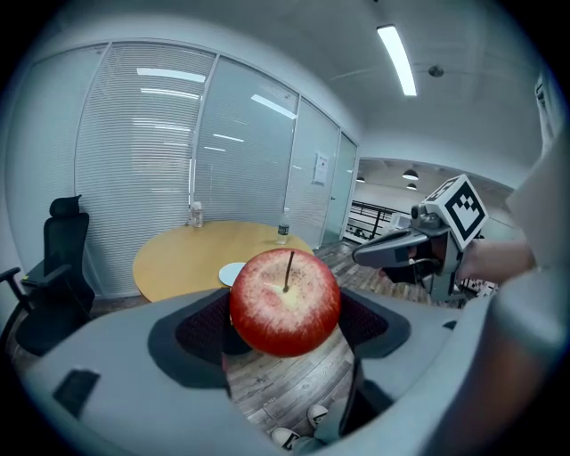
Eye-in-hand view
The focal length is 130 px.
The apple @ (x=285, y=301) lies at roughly 6.1 centimetres from the camera.
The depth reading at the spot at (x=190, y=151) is 87.4 centimetres.
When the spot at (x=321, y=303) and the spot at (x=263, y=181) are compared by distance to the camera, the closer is the spot at (x=321, y=303).
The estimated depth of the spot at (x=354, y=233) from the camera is 334.2 centimetres.
